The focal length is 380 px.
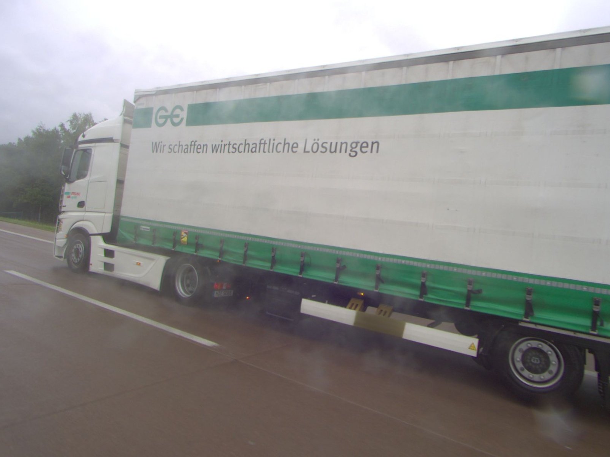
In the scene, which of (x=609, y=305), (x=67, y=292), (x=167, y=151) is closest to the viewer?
(x=609, y=305)

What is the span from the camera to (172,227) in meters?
7.20

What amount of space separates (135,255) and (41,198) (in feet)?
176

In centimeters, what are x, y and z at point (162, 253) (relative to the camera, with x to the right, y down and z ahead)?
(-270, 45, 729)

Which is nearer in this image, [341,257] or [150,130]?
[341,257]

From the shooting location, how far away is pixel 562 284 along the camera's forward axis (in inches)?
149

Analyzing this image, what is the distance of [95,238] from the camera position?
857 centimetres

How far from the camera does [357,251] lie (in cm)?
531

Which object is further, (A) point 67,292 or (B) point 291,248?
(A) point 67,292

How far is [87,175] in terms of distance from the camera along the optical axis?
28.6 feet

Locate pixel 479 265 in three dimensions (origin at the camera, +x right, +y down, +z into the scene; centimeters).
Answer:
(213, 44, 447)

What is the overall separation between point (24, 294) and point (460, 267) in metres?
6.72

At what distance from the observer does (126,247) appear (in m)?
7.93

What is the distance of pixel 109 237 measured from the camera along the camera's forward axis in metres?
8.16

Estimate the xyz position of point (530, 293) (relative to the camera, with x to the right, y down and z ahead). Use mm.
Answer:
(2497, 691, 4027)

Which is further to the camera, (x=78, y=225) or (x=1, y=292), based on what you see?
(x=78, y=225)

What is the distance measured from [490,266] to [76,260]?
871 cm

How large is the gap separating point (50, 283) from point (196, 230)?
318 cm

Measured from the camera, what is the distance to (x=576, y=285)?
378 centimetres

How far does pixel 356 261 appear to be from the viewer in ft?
17.2

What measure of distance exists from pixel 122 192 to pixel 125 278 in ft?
5.73

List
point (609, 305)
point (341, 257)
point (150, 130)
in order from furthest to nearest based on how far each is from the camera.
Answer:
1. point (150, 130)
2. point (341, 257)
3. point (609, 305)

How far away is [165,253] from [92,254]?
107 inches
